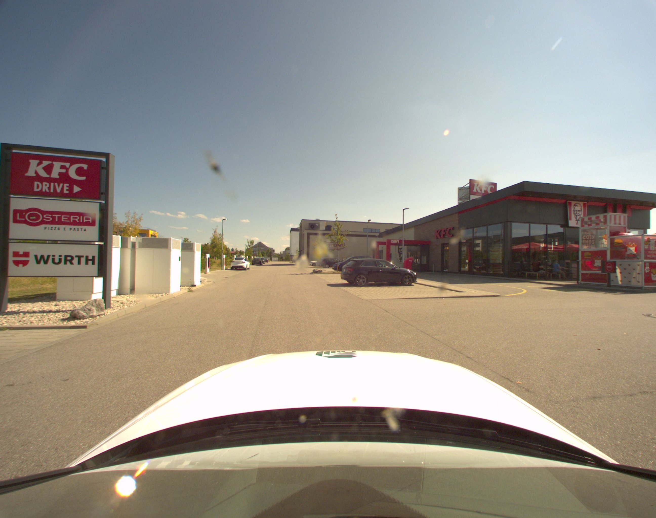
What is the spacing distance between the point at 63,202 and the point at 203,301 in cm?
459

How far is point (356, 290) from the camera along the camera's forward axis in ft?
36.3

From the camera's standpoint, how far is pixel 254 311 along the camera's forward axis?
22.8ft

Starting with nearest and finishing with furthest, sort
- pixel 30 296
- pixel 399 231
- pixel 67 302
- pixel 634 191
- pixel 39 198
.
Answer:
pixel 39 198
pixel 67 302
pixel 30 296
pixel 634 191
pixel 399 231

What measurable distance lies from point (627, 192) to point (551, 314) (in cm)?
2075

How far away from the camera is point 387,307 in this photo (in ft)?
23.6

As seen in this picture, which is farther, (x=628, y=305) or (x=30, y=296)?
(x=30, y=296)

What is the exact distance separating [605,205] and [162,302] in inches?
1209

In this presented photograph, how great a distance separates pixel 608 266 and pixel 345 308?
555 inches

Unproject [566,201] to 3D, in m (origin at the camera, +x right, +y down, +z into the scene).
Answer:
(17.94, -4.25, 18.88)

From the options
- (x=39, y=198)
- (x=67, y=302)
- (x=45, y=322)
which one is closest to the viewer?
(x=45, y=322)

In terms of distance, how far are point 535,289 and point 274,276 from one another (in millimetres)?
16683

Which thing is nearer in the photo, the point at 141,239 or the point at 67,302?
the point at 67,302

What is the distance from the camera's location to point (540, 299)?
902 cm

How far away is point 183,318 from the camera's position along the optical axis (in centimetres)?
648

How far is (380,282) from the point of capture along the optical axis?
1288 centimetres

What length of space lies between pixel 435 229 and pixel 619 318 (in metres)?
20.9

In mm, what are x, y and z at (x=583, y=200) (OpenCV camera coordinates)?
(19520, -4367, 19087)

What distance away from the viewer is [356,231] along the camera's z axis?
54553 millimetres

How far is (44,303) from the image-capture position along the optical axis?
776 centimetres

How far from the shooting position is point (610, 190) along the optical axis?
58.9 ft

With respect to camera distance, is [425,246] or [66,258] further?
[425,246]

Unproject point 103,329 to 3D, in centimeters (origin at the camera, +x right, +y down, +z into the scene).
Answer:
(-515, 161, 552)
